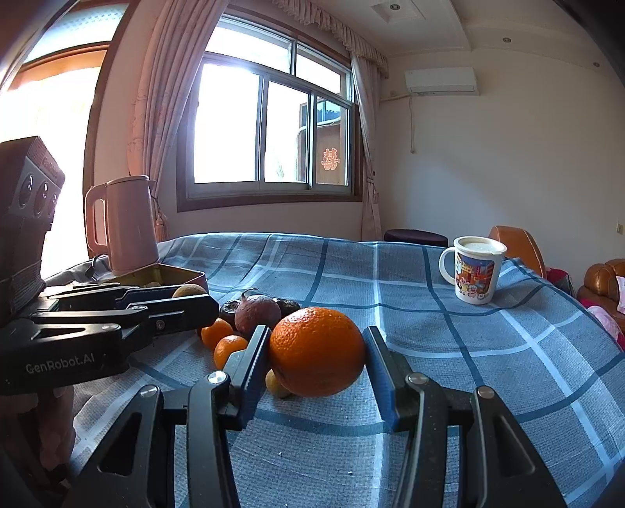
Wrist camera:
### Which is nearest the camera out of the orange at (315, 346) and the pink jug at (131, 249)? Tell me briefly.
The nearer one is the orange.

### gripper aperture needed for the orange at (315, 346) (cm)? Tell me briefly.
About 4.3 cm across.

